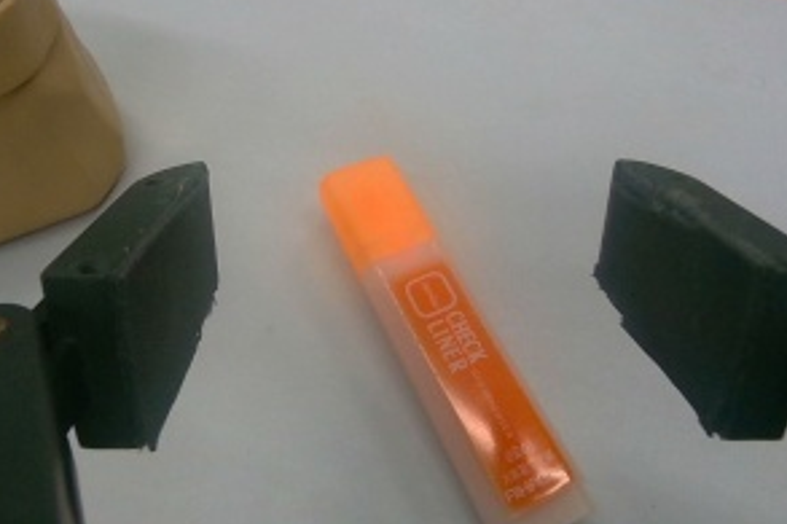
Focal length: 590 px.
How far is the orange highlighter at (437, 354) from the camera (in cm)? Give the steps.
Real size ≈ 2.3 cm
Endpoints: (408, 370), (487, 329)
Size in the image = √((487 − 408)² + (370 − 329)²) = 89 px
Distance from the camera = focal length × real size / size in the image = 590 × 2.3 / 89 = 15.2 cm
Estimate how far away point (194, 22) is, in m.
0.266
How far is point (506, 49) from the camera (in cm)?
24.8
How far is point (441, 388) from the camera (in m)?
0.145
